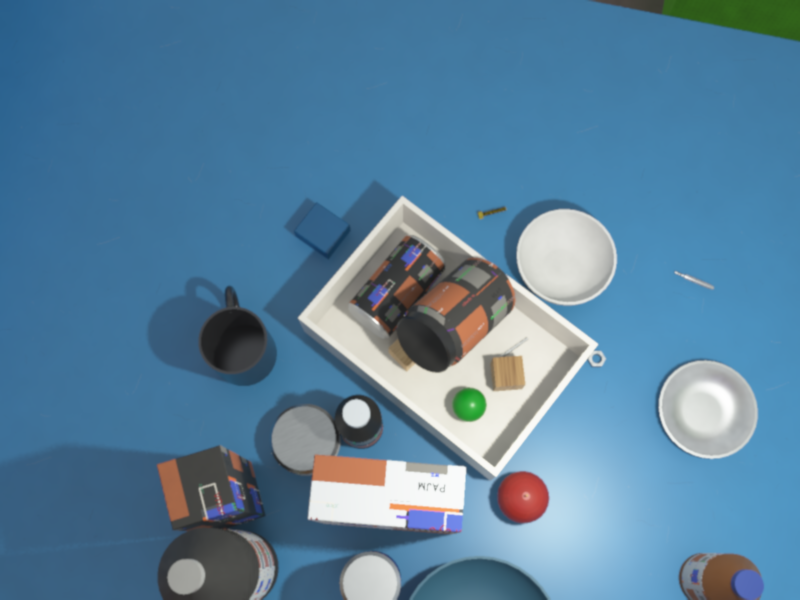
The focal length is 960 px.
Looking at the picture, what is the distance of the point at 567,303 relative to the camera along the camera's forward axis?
118.5cm

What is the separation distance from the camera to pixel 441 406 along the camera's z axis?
1.201 metres

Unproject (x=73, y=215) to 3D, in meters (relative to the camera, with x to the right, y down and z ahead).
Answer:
(-0.432, -0.112, 1.270)

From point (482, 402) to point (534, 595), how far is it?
9.10 inches

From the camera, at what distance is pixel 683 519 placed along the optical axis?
3.834 feet

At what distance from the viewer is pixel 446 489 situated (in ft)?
3.194

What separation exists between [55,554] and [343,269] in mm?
490

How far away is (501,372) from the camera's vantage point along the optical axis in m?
1.175

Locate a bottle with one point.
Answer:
[359, 421]

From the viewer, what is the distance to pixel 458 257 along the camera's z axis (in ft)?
4.007

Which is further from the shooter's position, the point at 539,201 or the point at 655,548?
the point at 539,201

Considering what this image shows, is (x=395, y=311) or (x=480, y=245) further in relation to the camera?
(x=480, y=245)

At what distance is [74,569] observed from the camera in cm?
115.9

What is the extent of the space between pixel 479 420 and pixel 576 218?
0.935 ft

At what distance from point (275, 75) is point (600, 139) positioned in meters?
0.451

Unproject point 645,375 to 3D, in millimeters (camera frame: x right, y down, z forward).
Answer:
(310, 95, 1213)

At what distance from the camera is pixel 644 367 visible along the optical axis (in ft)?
3.986

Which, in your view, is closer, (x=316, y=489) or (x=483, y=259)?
(x=316, y=489)
